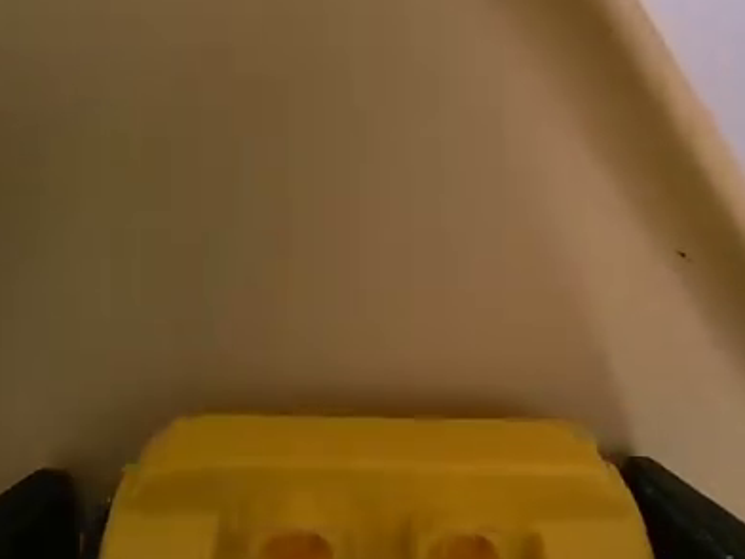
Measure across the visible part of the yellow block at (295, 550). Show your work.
Physical size ~ 5.2 cm
Edges: (101, 550), (649, 550)
Apparent size = 649 - 101 = 548 px
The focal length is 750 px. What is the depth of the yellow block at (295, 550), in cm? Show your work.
Depth = focal length * physical size / apparent size = 750 * 5.2 / 548 = 7.1 cm
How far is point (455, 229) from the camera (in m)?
0.09
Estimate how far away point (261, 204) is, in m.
0.09
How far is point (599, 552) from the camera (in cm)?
6.9
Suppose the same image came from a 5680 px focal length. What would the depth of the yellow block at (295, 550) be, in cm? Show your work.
Depth = focal length * physical size / apparent size = 5680 * 5.2 / 548 = 53.9 cm
